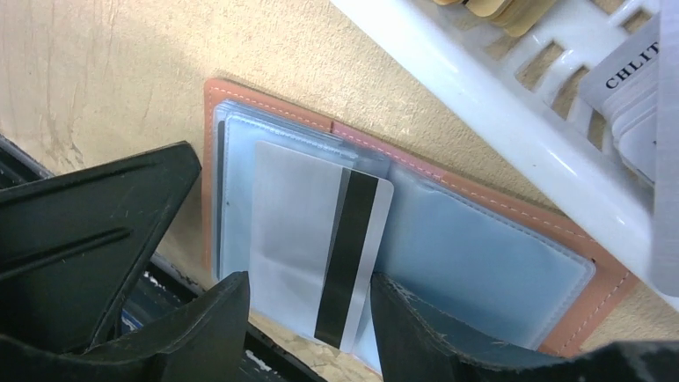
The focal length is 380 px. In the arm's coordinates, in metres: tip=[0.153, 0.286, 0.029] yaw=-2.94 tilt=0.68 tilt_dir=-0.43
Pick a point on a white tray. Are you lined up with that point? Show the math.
White tray: pixel (579, 173)
Where the gripper would land if it went straight down: (321, 272)
Offset right in the image ≈ 0.074 m
Offset up in the image ≈ 0.063 m
Image right, in the arm's axes = (cos(yaw), sin(yaw)) = (cos(-2.94), sin(-2.94)) = (-0.980, -0.200)
Image up, in the arm's axes = (-sin(yaw), cos(yaw)) = (0.200, -0.980)
Move = offset right * image right + offset up * image up = 0.074 * (-0.980, -0.200) + 0.063 * (0.200, -0.980) = (-0.060, -0.077) m
New position = tip + move = (0.153, 0.286) + (-0.060, -0.077) = (0.093, 0.209) m
Distance to move = sqrt((-0.060)^2 + (-0.077)^2) = 0.098 m
Lined up (within 0.02 m)? 0.098 >= 0.02, so no
